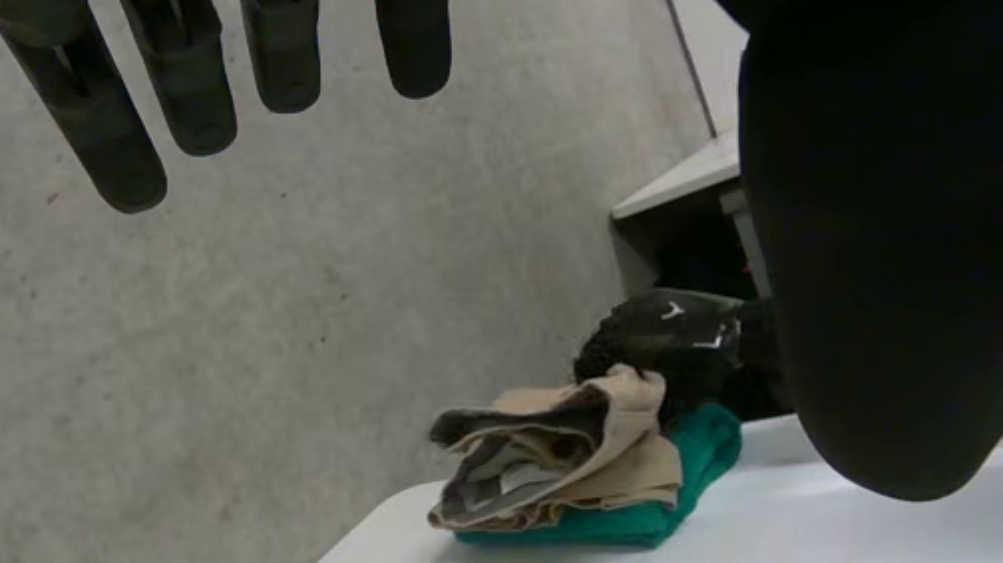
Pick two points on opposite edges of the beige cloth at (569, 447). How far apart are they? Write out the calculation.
Real size ≈ 16.1 cm
Edge pixels: (457, 468), (659, 432)
Size in pixels = sqrt((659 - 457)^2 + (468 - 432)^2) = 205 px
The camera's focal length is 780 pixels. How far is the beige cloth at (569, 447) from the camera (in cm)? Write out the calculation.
Depth = focal length * real size / size in pixels = 780 * 16.1 / 205 = 61.3 cm
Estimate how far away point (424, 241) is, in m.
1.15
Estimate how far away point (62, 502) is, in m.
0.66
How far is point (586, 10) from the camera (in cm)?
188.5
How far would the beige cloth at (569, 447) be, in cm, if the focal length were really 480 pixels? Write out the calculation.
Depth = focal length * real size / size in pixels = 480 * 16.1 / 205 = 37.7 cm
